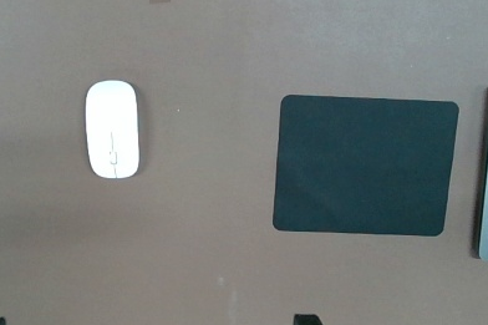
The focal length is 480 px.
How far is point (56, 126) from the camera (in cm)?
56.0
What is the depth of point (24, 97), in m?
0.554
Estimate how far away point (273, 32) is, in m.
0.540
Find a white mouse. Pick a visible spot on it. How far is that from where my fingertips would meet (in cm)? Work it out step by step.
Where the fingertips would meet: at (152, 324), depth: about 16.4 cm
White mouse: at (111, 105), depth: about 54.6 cm
Forward = object depth - fingertip depth = 54.6 - 16.4 = 38.2 cm
Right of the fingertips: about -7.1 cm
Down from the fingertips: about -10.4 cm
Straight-line distance = sqrt(forward^2 + right^2 + down^2) = sqrt(38.2^2 + (-7.1)^2 + (-10.4)^2) = 40.2 cm
